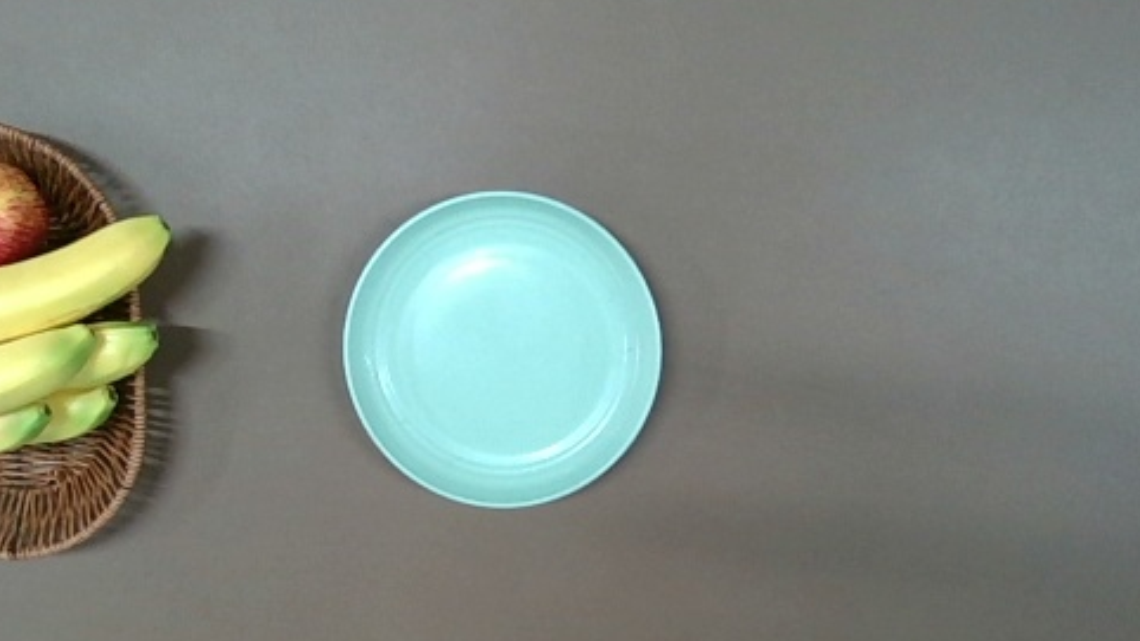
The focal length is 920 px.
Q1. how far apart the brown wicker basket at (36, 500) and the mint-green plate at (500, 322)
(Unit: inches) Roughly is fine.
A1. Somewhere around 13 in.

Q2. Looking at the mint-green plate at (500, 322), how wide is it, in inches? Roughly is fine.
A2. Approximately 8 in.

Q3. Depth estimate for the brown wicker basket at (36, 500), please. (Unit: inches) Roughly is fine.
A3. Maybe 24 in.

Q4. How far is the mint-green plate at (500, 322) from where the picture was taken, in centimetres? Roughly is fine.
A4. Maybe 59 cm.

